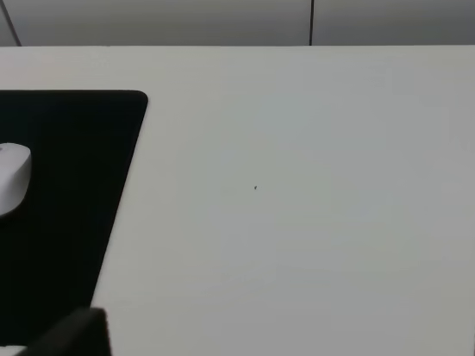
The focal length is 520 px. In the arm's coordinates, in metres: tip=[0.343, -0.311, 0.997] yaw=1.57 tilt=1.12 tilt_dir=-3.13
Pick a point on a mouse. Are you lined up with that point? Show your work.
Mouse: at (13, 178)
Going straight down, the gripper lands: below the image
Offset right in the image ≈ -0.233 m
Offset up in the image ≈ 0.270 m
Image right, in the arm's axes = (cos(yaw), sin(yaw)) = (cos(1.57), sin(1.57)) = (0.001, 1.000)
Image up, in the arm's axes = (-sin(yaw), cos(yaw)) = (-1.000, 0.001)
Move = offset right × image right + offset up × image up = -0.233 × (0.001, 1.000) + 0.270 × (-1.000, 0.001) = (-0.270, -0.233) m
Target = tip + move = (0.343, -0.311) + (-0.270, -0.233) = (0.073, -0.544) m
Distance to move = √((-0.270)² + (-0.233)²) = 0.357 m
Lined up (within 0.02 m)? 0.357 ≥ 0.02, so no
